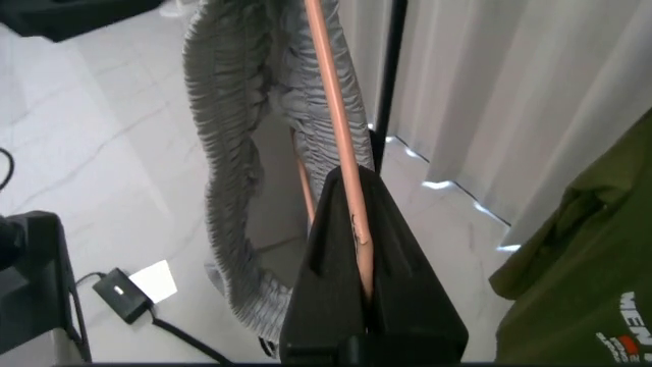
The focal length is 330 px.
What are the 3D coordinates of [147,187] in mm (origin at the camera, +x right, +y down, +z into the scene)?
(-793, 19, 1468)

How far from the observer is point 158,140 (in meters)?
1.690

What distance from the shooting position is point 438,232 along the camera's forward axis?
4.281 feet

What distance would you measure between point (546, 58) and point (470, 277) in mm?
745

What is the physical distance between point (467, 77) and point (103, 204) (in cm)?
152.9

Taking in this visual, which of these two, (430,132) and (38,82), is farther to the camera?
(38,82)

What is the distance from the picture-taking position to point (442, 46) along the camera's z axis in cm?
118.3

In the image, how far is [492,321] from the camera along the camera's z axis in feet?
3.495

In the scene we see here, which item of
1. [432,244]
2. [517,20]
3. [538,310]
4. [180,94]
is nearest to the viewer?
[538,310]

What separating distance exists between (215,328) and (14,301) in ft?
2.462

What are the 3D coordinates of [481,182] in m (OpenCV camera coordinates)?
(0.641, 0.000, 1.334)

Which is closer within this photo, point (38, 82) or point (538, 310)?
point (538, 310)

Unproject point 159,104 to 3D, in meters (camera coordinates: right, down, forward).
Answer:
(-0.957, -0.456, 1.904)

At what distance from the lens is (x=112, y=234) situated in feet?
4.244

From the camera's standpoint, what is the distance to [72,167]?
155.0 cm

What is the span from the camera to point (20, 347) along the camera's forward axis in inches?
13.66

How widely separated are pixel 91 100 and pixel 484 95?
2108mm

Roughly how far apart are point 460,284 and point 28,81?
2.771 meters

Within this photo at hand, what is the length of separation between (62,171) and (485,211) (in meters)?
1.924

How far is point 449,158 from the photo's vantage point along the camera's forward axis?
1367 millimetres

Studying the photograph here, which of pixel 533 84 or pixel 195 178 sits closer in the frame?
pixel 533 84

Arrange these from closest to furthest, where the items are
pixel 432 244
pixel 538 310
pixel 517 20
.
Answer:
1. pixel 538 310
2. pixel 517 20
3. pixel 432 244

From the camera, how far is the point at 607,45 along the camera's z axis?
0.789 m
